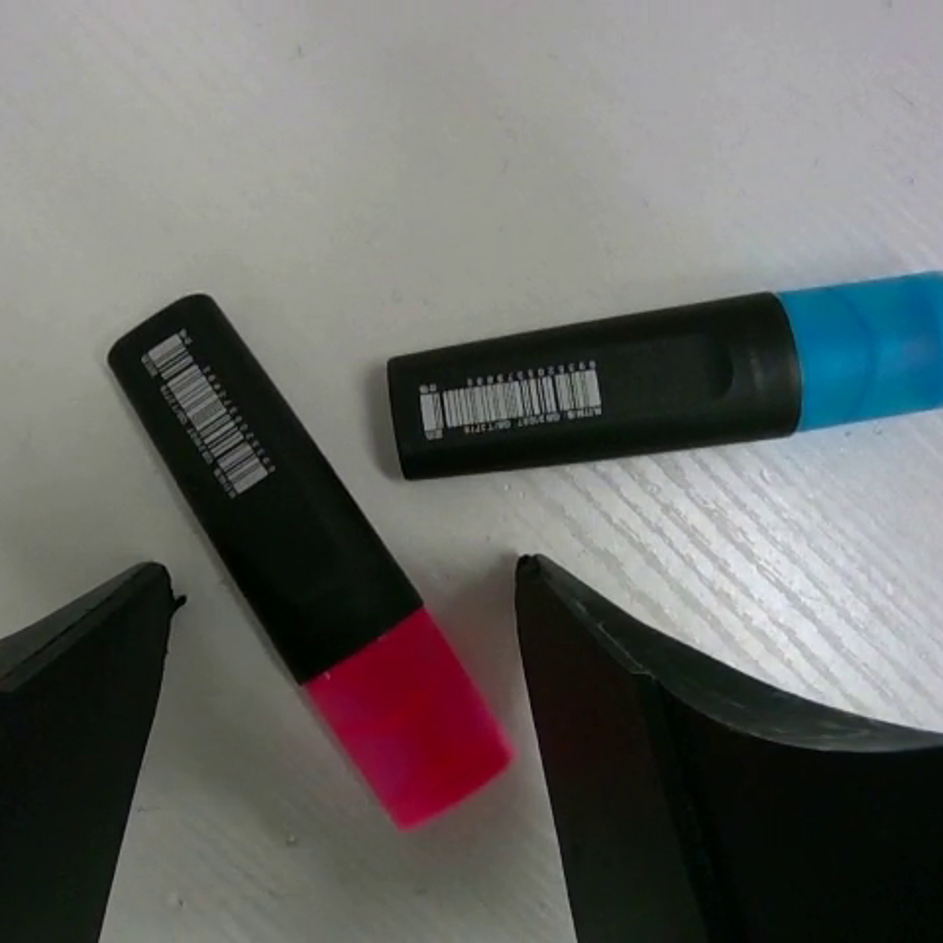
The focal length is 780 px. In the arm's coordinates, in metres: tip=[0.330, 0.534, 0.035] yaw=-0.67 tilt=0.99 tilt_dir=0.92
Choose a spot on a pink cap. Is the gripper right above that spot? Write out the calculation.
Pink cap: pixel (411, 720)
Going straight down, the gripper lands at: (342, 577)
Error right in the picture ≈ 0.013 m
Error up in the picture ≈ -0.026 m
Picture right, in the arm's axes = (cos(yaw), sin(yaw)) = (cos(-0.67), sin(-0.67)) = (0.784, -0.621)
Picture up, in the arm's axes = (-sin(yaw), cos(yaw)) = (0.621, 0.784)
Move = error right × picture right + error up × picture up = 0.013 × (0.784, -0.621) + (-0.026) × (0.621, 0.784) = (-0.006, -0.028) m
Target = tip + move = (0.330, 0.534) + (-0.006, -0.028) = (0.324, 0.506) m
Length of the move = √((-0.006)² + (-0.028)²) = 0.029 m
Lined up (within 0.02 m)? 0.029 ≥ 0.02, so no
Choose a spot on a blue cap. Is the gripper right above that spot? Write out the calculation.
Blue cap: pixel (881, 350)
Going straight down, the gripper lands at: (342, 577)
Error right in the picture ≈ 0.091 m
Error up in the picture ≈ 0.036 m
Picture right, in the arm's axes = (cos(yaw), sin(yaw)) = (cos(-0.67), sin(-0.67)) = (0.784, -0.621)
Picture up, in the arm's axes = (-sin(yaw), cos(yaw)) = (0.621, 0.784)
Move = error right × picture right + error up × picture up = 0.091 × (0.784, -0.621) + 0.036 × (0.621, 0.784) = (0.094, -0.028) m
Target = tip + move = (0.330, 0.534) + (0.094, -0.028) = (0.424, 0.506) m
Length of the move = √(0.094² + (-0.028)²) = 0.098 m
Lined up (within 0.02 m)? 0.098 ≥ 0.02, so no
